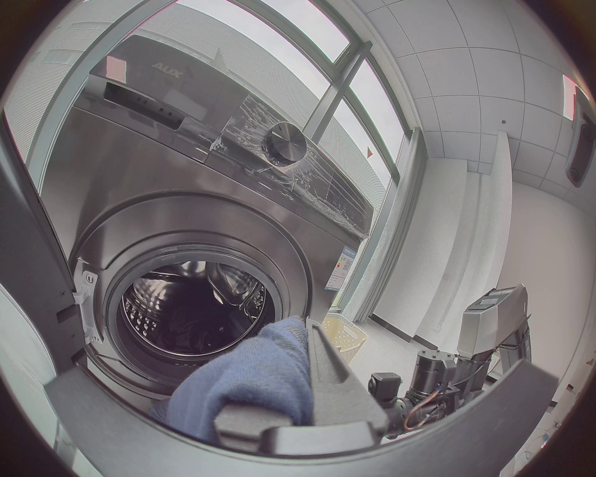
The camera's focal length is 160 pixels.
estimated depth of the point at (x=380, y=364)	41.2 in
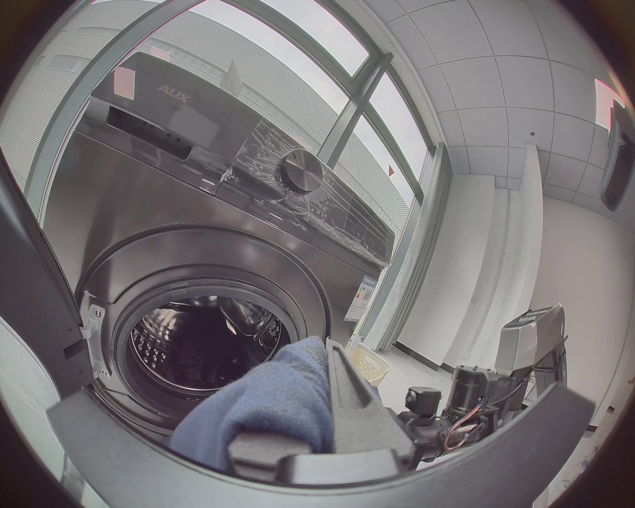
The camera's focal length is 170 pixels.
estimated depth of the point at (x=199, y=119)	5.1 in
